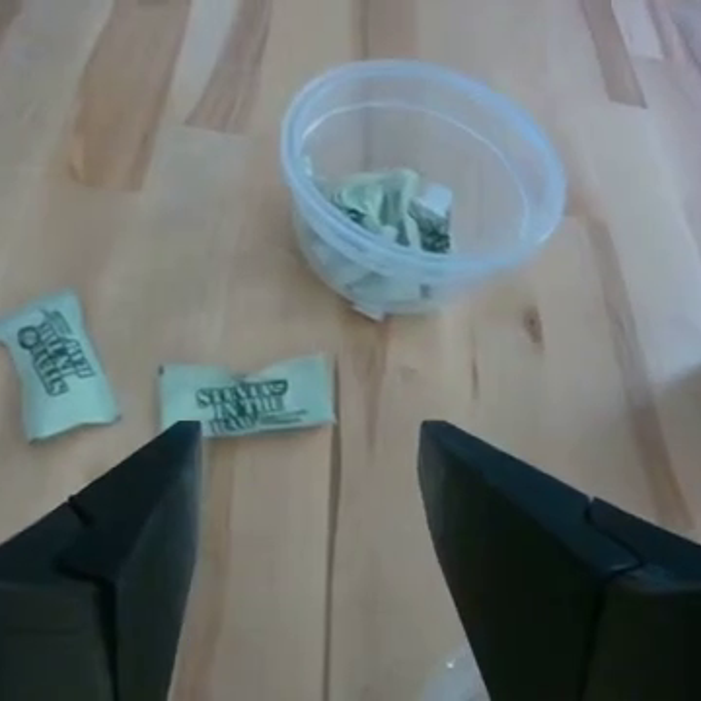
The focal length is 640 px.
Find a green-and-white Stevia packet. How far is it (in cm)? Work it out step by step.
Position in the image: (67, 392)
Endpoints: (20, 381), (96, 353)
Size in pixels = √((96 - 20)² + (381 - 353)²) = 81 px
Physical size ≈ 2.7 cm
Distance = focal length × physical size / size in pixels = 640 × 2.7 / 81 = 21.3 cm
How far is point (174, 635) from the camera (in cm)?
8.8
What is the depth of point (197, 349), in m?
0.237
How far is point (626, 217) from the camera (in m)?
0.307
